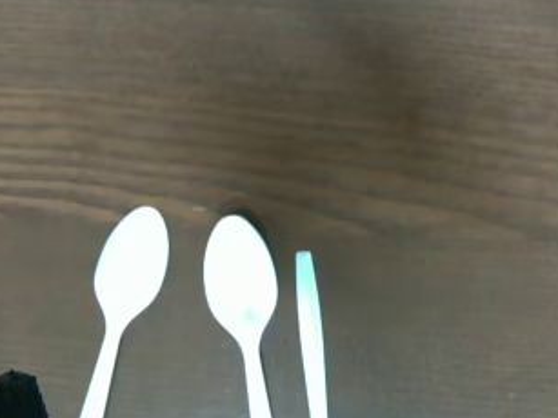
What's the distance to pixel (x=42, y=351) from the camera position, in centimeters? I'd say 32.1 centimeters.
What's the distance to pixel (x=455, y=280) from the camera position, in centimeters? I'd say 31.6 centimeters.
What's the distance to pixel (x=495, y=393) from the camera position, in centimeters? I'd say 30.0 centimeters.
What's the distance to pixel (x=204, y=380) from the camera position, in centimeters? I'd say 31.2 centimeters.
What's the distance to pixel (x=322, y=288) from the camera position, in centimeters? I'd say 32.0 centimeters.
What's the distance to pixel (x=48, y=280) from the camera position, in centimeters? I'd say 33.1 centimeters.
